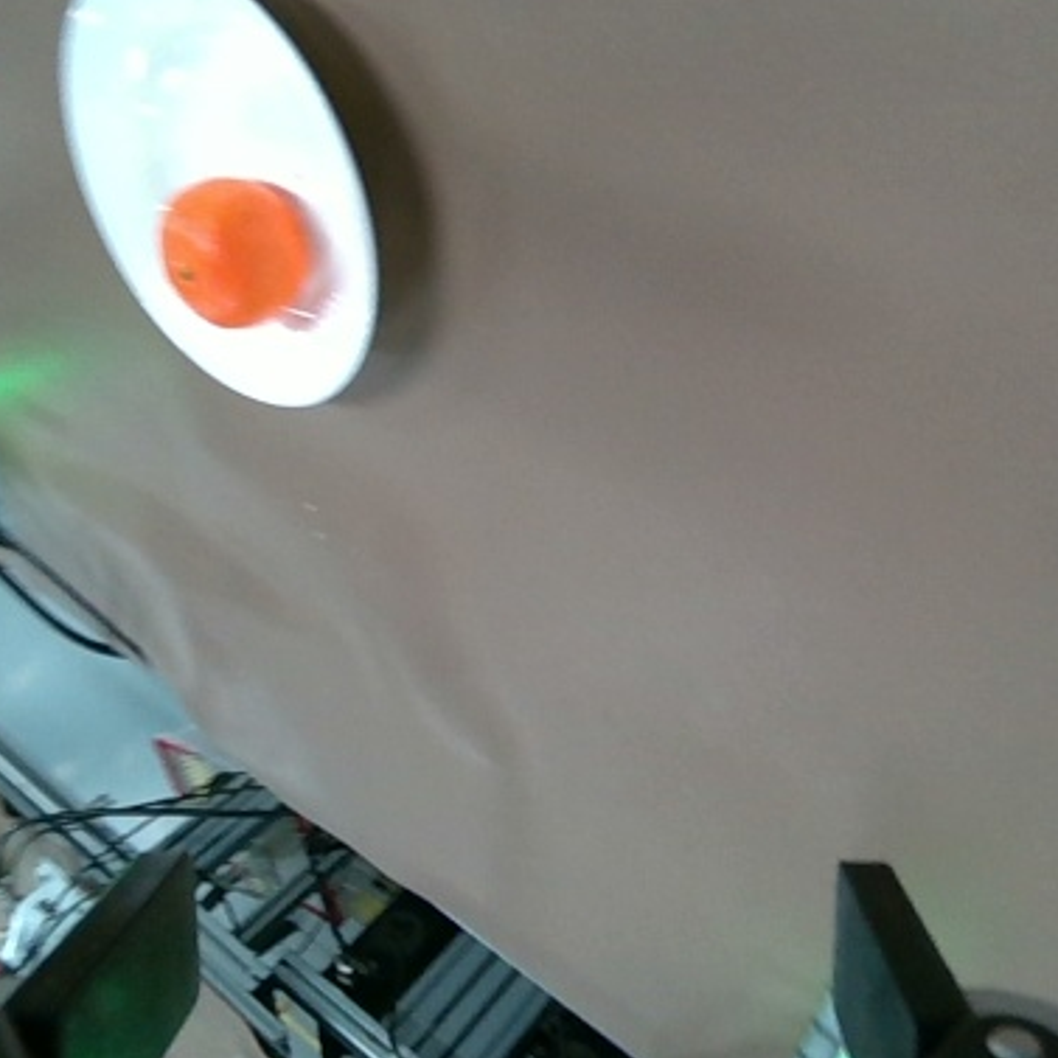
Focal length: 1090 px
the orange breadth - 7.1 cm
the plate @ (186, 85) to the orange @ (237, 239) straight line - 8.9 cm
